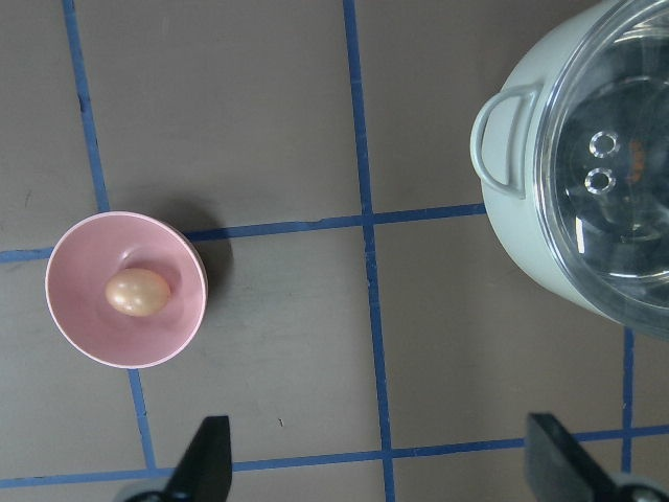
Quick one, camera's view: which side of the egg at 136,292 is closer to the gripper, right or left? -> right
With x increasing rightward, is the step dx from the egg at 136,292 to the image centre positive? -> yes
